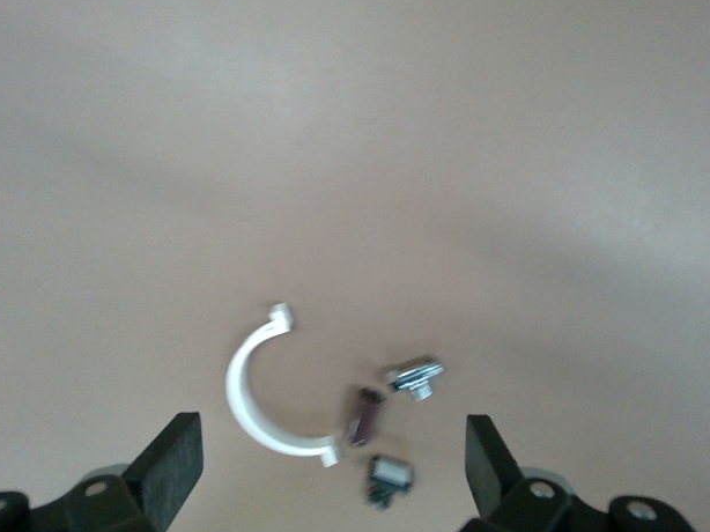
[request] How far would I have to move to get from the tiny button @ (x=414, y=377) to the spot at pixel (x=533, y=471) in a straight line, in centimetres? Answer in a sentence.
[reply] I get 18.7 centimetres.
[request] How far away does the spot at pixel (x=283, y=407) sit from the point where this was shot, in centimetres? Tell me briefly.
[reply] Around 53.8 centimetres.
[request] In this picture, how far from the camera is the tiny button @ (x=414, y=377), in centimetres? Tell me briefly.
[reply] 49.3 centimetres.
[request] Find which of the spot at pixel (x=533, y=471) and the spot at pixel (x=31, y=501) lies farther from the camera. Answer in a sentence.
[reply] I think the spot at pixel (x=31, y=501).
